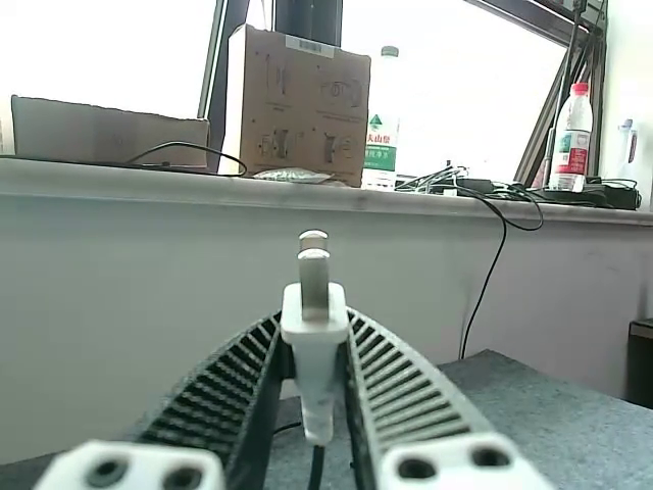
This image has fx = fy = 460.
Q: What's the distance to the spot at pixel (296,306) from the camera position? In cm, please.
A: 12.2 cm
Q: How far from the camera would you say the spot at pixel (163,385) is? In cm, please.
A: 48.3 cm
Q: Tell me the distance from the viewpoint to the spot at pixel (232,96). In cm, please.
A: 54.5 cm
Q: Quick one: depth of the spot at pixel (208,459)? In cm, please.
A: 7.2 cm
